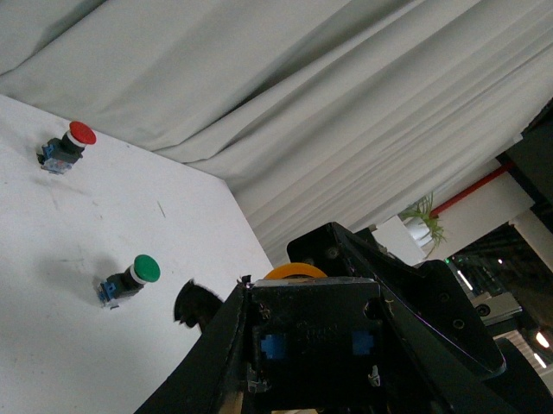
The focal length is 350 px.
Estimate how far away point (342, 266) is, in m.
0.169
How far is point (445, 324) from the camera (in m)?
0.170
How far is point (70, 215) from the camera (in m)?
0.459
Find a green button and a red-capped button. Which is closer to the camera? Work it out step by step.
Green button: at (147, 267), depth ≈ 41.3 cm
Red-capped button: at (83, 134), depth ≈ 46.2 cm
Compare the depths: 41.3 < 46.2
Closer to the camera: green button
